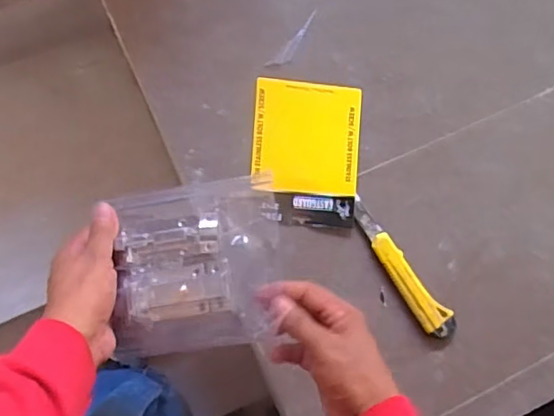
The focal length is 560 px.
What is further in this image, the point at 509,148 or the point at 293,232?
the point at 509,148

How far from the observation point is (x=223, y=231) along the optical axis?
0.492 meters

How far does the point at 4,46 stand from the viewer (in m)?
0.747

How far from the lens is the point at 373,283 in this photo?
662 mm

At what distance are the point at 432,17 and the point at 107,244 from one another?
0.495 meters

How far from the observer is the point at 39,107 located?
0.783 metres

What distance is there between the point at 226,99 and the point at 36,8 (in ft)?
0.929

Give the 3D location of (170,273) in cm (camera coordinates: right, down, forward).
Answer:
(-9.1, 5.6, 49.0)

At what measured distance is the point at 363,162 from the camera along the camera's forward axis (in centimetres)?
66.8

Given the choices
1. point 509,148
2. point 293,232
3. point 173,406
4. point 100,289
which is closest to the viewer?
point 100,289

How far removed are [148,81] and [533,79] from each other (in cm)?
50.0

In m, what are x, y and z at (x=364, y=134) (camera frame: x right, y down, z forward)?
(0.104, -0.088, 0.669)

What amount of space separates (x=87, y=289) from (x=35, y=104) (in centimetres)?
43.5

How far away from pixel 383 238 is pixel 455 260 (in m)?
0.103

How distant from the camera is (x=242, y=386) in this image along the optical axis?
0.984m

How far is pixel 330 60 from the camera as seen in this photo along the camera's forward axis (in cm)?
66.1

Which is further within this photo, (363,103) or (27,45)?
(27,45)

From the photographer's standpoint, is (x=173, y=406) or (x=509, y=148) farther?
(x=173, y=406)

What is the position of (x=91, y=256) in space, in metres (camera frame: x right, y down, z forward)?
(-0.152, 0.040, 0.467)

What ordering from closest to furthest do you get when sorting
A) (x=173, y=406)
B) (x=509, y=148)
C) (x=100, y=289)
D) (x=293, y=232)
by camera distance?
(x=100, y=289) → (x=293, y=232) → (x=509, y=148) → (x=173, y=406)

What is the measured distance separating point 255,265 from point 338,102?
264 millimetres

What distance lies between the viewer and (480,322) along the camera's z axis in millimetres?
684

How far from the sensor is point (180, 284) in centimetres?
48.1
